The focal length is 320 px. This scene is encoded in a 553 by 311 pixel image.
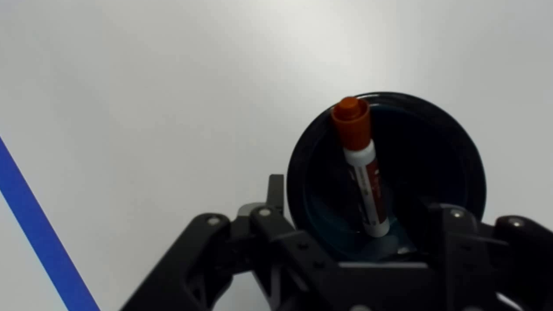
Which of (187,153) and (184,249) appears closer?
(184,249)

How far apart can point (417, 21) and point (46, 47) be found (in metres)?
0.321

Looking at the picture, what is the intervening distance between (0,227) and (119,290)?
0.392ft

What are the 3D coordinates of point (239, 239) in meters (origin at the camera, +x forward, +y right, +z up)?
(0.115, -0.013, -0.030)

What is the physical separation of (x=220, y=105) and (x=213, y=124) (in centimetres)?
1.7

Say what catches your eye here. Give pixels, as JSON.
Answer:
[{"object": "marker", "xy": [367, 187]}]

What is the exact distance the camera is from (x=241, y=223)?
12.4 centimetres

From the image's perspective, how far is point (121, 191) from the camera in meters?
0.274

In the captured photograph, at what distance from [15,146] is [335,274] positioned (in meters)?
0.318

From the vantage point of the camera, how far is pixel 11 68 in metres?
0.288

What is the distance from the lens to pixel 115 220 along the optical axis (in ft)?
0.894

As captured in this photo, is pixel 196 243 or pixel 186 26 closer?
pixel 196 243

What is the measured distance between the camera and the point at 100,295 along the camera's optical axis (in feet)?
0.884

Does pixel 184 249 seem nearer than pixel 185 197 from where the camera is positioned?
Yes

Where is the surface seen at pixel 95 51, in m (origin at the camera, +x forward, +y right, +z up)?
(0.284, -0.159, 0.091)

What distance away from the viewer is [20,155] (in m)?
0.282

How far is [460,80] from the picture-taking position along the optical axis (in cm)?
25.8

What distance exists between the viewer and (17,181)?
281 mm
